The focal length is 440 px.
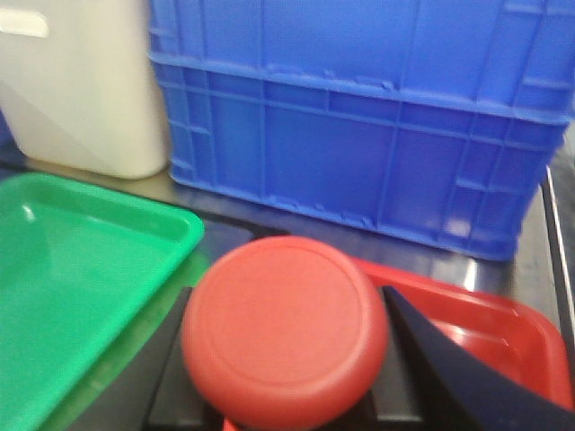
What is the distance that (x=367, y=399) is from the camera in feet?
0.271

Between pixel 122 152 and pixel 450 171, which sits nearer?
pixel 450 171

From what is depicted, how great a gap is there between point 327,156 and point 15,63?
1.218ft

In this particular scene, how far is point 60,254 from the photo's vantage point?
0.463m

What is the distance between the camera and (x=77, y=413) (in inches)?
12.91

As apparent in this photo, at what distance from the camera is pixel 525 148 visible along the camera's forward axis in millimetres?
391

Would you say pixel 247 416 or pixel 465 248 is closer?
pixel 247 416

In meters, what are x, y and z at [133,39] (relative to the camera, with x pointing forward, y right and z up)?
(0.477, -0.166, 0.173)

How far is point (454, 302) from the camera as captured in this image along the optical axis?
38.6 centimetres

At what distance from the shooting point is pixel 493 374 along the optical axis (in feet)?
0.252

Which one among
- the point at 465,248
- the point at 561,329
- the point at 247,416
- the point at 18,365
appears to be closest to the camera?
the point at 247,416

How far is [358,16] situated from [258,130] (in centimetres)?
15.9

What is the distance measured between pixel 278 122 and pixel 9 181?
32.1 cm

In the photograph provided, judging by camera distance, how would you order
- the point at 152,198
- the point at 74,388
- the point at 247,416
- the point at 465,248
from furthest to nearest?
the point at 152,198 → the point at 465,248 → the point at 74,388 → the point at 247,416

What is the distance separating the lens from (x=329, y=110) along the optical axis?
441 mm

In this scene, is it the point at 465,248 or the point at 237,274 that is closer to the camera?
the point at 237,274

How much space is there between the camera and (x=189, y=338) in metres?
0.083

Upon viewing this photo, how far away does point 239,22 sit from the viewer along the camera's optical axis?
0.429 m

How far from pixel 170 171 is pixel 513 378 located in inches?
17.62

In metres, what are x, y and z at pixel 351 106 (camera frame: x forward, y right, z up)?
(0.429, 0.060, 0.092)

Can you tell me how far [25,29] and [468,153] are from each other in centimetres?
47.0

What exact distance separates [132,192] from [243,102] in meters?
0.194

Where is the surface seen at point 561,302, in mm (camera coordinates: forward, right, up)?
(409, 247, -91)
